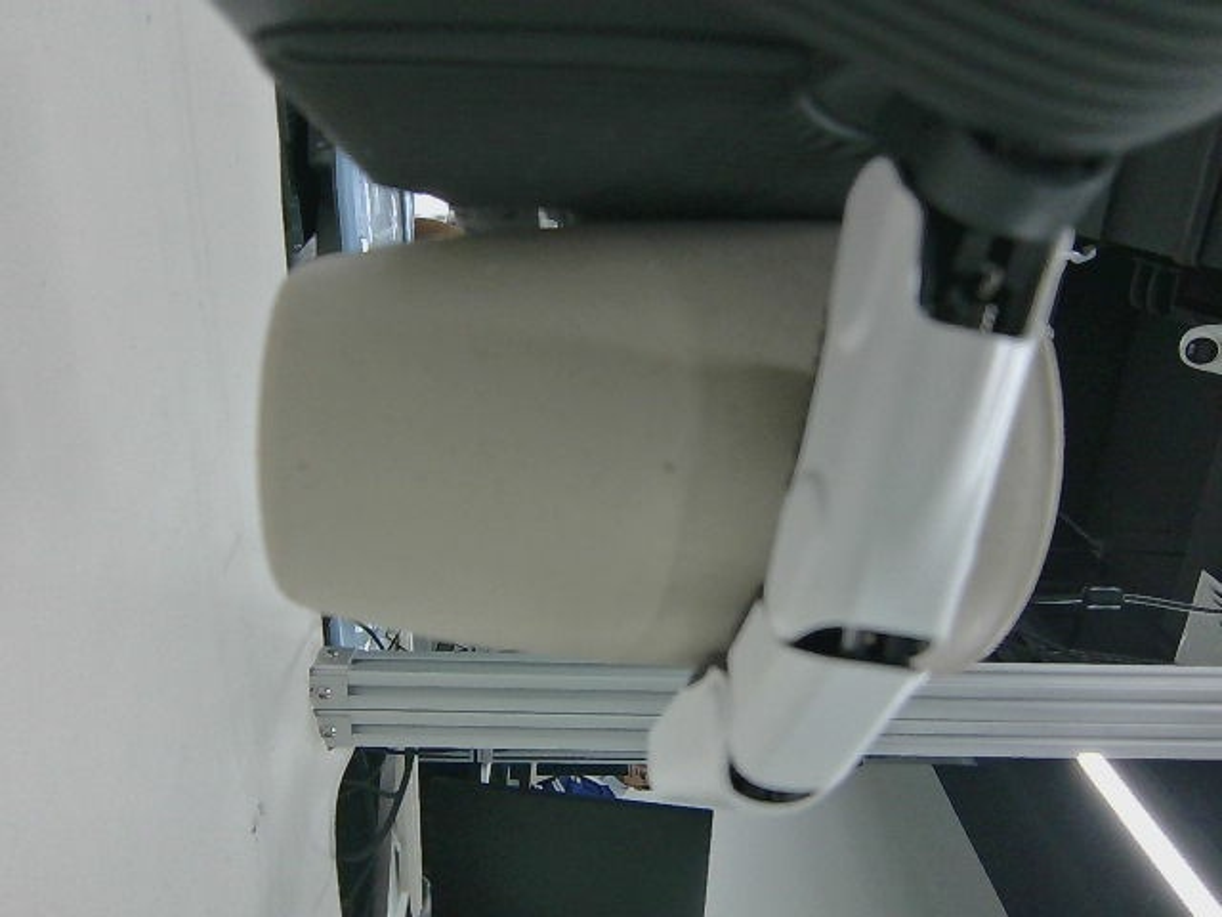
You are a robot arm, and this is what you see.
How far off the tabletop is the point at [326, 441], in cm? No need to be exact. 15
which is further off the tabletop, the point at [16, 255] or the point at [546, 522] point at [546, 522]
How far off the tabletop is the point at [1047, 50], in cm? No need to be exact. 21
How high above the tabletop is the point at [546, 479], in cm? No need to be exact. 18
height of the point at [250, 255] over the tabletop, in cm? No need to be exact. 0
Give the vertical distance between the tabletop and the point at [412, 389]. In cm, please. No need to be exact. 17
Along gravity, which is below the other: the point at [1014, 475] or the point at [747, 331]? point at [747, 331]
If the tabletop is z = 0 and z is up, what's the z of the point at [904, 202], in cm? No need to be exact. 21
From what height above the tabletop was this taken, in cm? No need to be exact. 19
